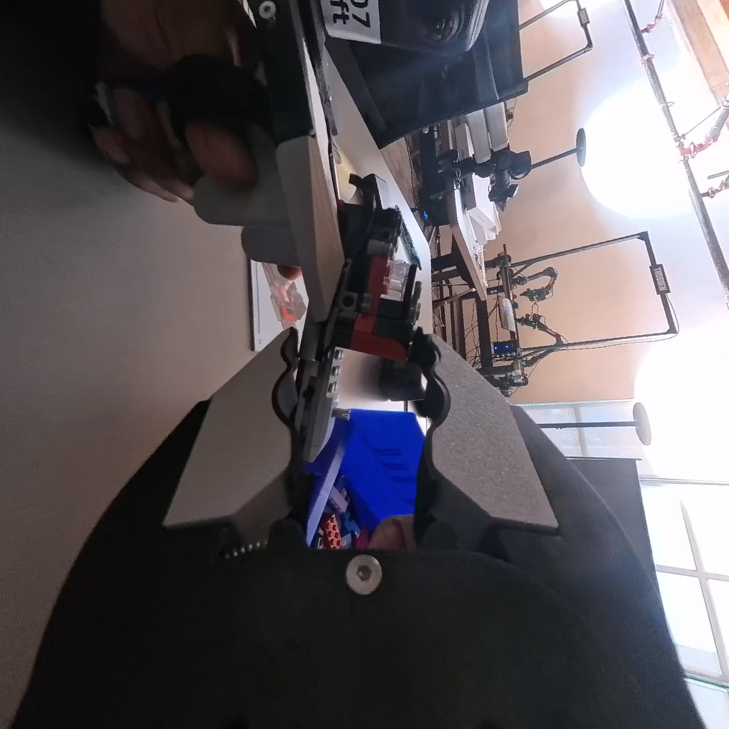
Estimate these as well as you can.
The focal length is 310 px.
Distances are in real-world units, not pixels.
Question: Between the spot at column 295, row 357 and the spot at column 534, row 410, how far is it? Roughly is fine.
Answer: roughly 4.0 m

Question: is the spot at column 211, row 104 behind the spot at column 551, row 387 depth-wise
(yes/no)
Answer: no

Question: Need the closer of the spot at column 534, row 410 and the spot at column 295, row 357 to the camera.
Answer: the spot at column 295, row 357

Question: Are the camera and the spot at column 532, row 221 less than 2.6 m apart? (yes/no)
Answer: no

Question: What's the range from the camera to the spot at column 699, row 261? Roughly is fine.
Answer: roughly 3.0 m

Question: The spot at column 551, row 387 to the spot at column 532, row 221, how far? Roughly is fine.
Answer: roughly 2.1 m

